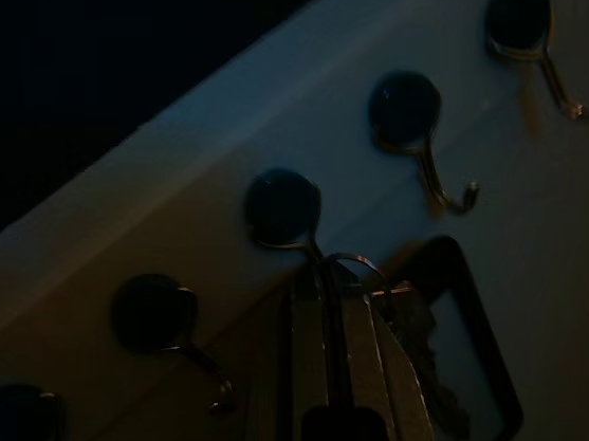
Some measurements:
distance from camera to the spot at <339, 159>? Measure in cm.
11.0 cm

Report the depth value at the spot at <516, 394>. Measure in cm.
15.2 cm

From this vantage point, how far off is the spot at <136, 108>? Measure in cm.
10.0 cm

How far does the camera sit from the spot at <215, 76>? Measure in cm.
10.0 cm

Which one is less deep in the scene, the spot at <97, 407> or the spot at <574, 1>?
the spot at <97, 407>

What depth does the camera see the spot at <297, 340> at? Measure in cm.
8.2 cm

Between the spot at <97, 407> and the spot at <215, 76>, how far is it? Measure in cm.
8.5 cm

